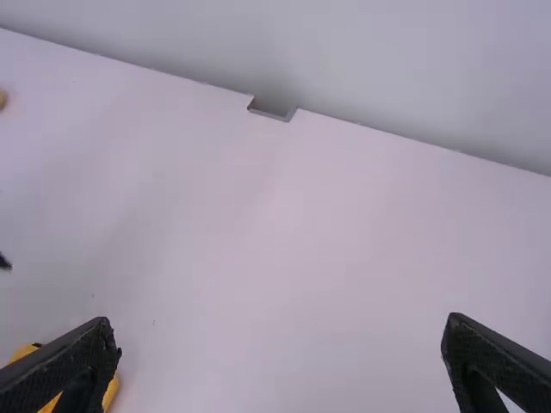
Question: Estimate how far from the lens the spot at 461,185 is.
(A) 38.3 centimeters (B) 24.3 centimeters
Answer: A

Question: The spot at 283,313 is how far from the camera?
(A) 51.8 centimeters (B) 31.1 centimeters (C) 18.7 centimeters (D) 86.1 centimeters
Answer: B

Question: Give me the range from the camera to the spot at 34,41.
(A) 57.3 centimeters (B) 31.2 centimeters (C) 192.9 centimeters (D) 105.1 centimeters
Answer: A

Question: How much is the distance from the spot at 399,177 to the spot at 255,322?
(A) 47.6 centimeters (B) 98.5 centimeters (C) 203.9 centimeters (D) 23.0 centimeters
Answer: D

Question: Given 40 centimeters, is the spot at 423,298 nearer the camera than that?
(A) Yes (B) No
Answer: A

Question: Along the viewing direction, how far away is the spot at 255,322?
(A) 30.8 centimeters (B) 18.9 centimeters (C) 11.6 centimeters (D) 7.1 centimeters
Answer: A

